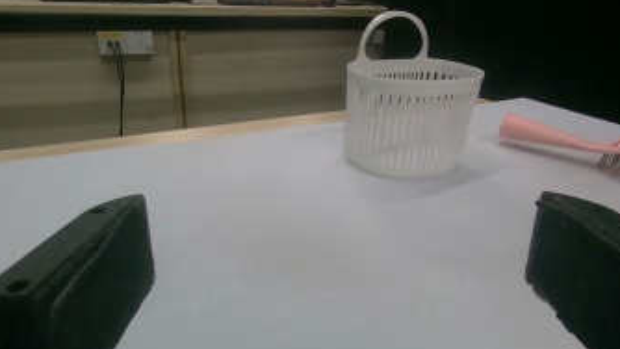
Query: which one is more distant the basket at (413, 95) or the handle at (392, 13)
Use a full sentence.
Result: Of the basket at (413, 95) and the handle at (392, 13), the one farther from the camera is the handle.
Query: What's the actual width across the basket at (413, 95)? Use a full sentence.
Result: A gripper closing on the basket at (413, 95) needs an opening of about 11.9 cm.
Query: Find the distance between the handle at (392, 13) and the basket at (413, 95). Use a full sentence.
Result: The distance of the handle at (392, 13) from the basket at (413, 95) is about 10.6 cm.
